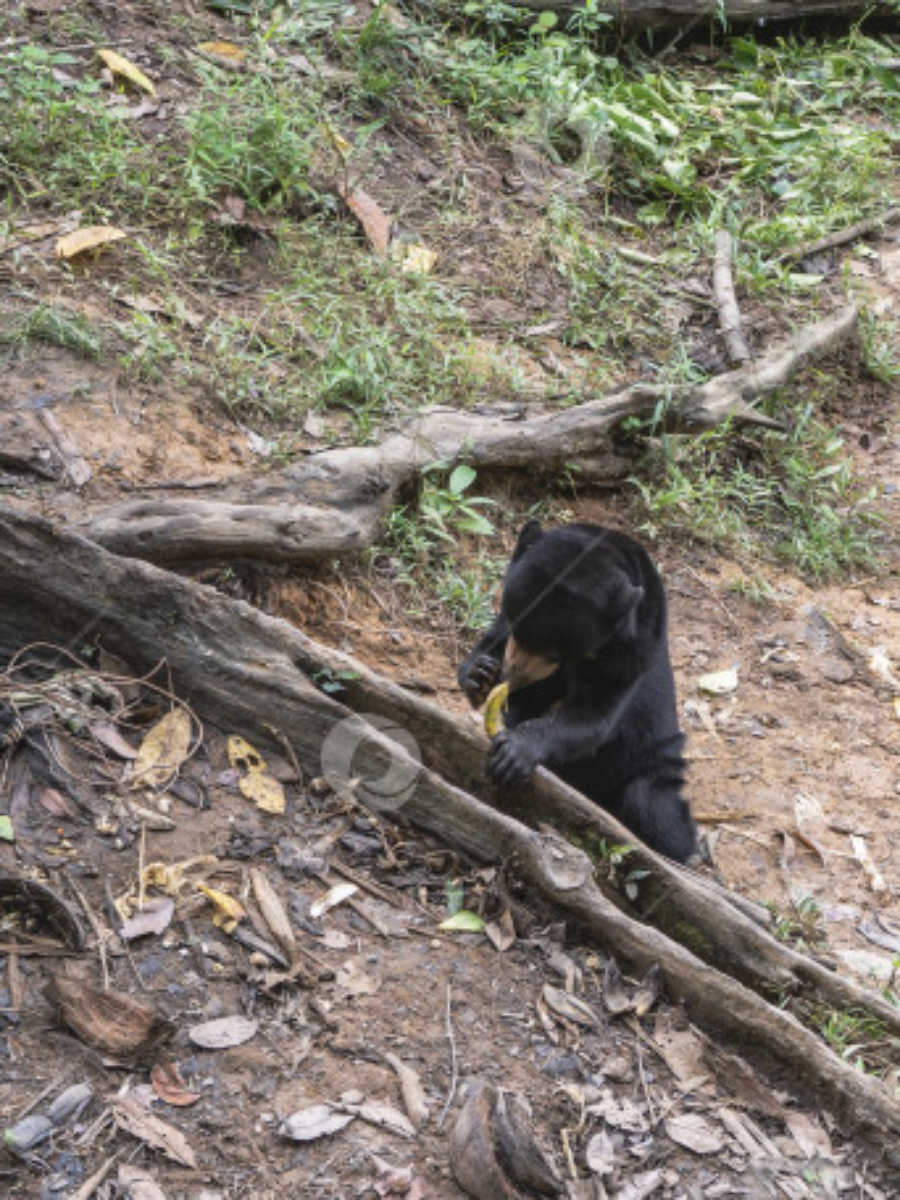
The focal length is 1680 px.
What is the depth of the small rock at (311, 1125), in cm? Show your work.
Endpoints: (279, 1133), (351, 1113)
True span ≈ 17.8 cm
Span in the image = √((351 − 279)² + (1133 − 1113)²) = 75 px
Depth = focal length × true span / span in the image = 1680 × 17.8 / 75 = 398.7 cm
